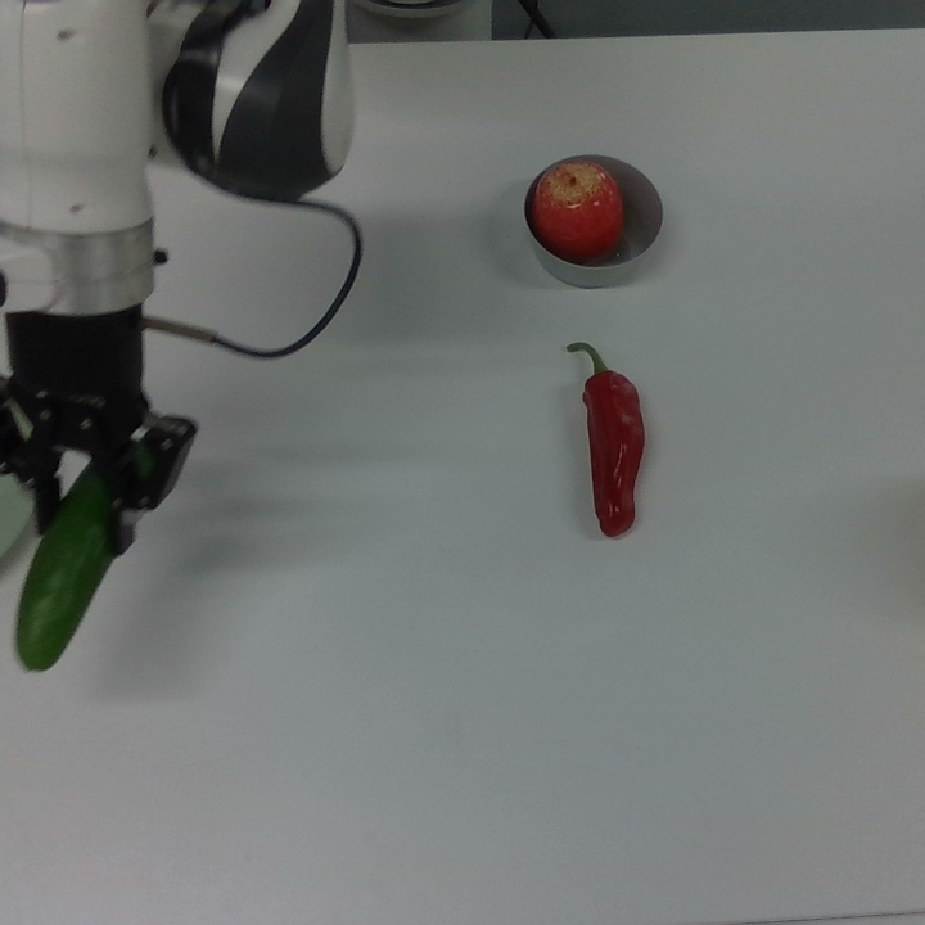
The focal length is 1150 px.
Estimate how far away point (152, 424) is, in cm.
68.3
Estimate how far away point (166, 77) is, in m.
0.625
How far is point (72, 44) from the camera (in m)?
0.545
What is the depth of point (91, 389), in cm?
64.9
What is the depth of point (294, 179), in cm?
66.1
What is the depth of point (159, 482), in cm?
69.4
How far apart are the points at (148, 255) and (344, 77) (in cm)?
14.8
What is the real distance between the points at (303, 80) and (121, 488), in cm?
27.0
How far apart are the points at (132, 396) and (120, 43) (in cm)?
20.5
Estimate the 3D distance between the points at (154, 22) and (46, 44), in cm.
9.8
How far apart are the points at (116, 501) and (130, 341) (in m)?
0.110
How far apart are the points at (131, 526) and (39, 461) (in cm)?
6.9
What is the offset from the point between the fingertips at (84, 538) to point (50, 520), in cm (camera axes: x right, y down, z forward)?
-2.0, -1.2, -0.3
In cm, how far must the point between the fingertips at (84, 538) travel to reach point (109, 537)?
3.1
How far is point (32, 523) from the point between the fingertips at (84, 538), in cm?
3.3
